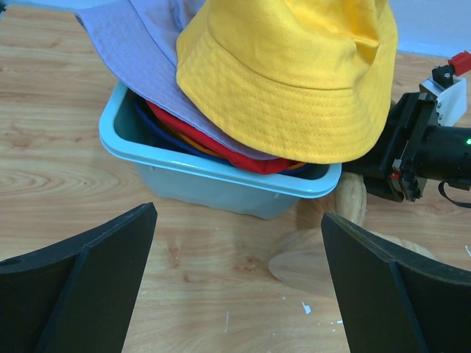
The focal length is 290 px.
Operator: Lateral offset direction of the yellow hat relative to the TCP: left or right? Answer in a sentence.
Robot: To center on the yellow hat, the arm must translate right.
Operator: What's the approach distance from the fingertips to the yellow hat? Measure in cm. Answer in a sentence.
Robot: Counting only the direction the gripper points, the yellow hat is ahead of the jaw tips by 8.6 centimeters.
